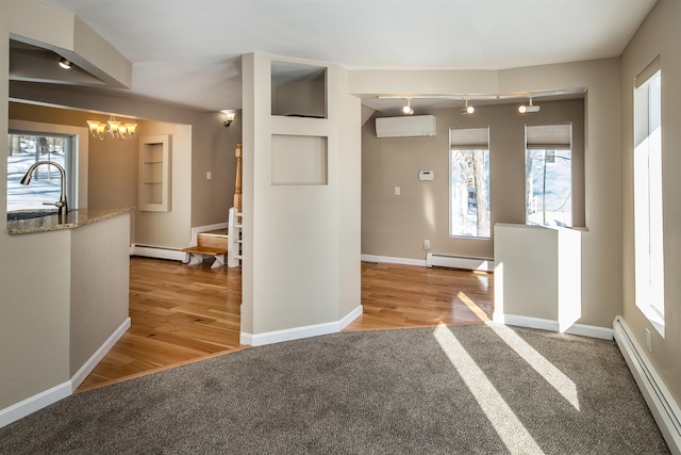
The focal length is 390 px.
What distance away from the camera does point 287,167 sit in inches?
131

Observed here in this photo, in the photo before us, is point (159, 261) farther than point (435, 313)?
Yes

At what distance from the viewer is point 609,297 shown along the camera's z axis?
3240mm

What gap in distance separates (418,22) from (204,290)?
3.75 metres

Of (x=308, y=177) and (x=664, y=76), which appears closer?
(x=664, y=76)

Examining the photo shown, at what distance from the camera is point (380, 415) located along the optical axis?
7.06 ft

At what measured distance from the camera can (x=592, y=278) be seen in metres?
3.29

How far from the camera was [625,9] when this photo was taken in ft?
7.67

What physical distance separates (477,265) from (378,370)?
3.56 metres

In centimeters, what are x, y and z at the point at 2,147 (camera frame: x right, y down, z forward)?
(-178, -42, 205)

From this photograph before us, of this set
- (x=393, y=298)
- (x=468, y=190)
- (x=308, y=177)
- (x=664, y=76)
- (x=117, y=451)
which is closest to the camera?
(x=117, y=451)

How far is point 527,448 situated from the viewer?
6.13 feet

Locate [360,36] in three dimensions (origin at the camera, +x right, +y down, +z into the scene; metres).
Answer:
(0.14, -1.35, 2.77)

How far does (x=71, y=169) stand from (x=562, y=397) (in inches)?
255

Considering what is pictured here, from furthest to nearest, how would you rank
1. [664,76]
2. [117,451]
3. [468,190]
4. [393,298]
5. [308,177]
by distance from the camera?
[468,190] > [393,298] > [308,177] > [664,76] > [117,451]

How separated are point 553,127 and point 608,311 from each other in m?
2.90

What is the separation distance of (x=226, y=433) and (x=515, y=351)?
218cm

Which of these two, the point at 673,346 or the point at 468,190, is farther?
the point at 468,190

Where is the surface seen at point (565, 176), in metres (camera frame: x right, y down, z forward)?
(2.98, -0.68, 5.18)

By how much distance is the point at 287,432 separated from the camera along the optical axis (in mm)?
2004

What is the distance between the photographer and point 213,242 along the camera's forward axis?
623 centimetres

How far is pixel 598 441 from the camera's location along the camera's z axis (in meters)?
1.91

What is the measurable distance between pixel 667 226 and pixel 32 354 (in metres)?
3.61
